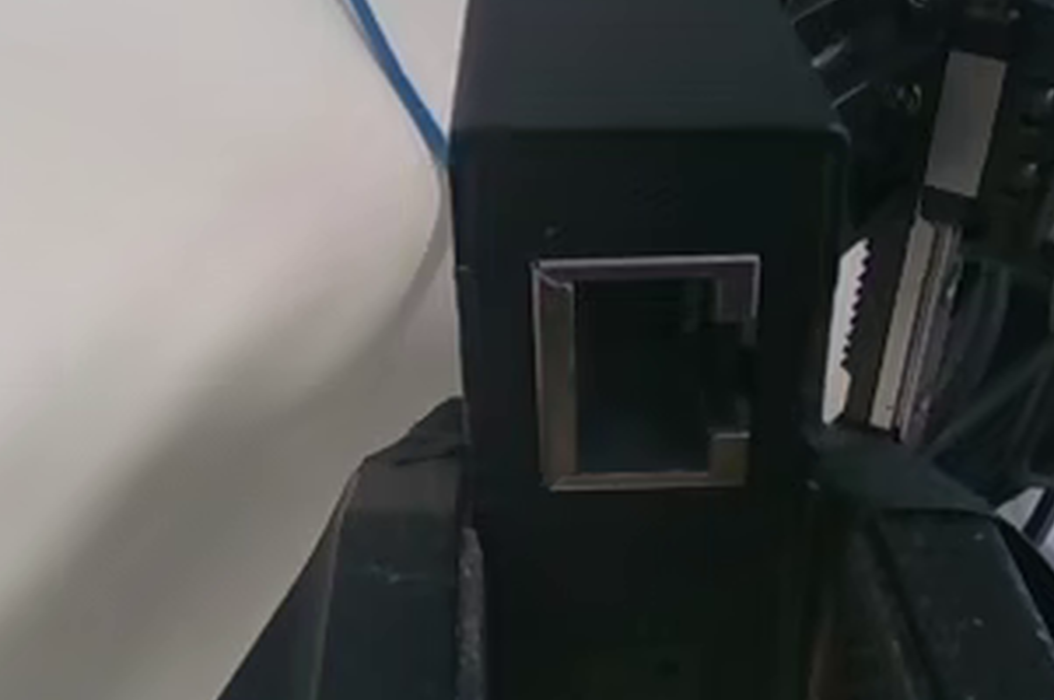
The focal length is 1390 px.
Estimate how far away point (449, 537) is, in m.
0.078
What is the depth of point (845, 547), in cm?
7.8
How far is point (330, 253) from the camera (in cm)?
34.4
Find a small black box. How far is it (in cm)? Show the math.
Position in the image: (646, 148)
Endpoints: (467, 404), (817, 404)
Size in the image = 817 - 467 = 350 px
True size ≈ 2.0 cm
Distance from the camera = focal length × true size / size in the image = 1390 × 2.0 / 350 = 7.9 cm
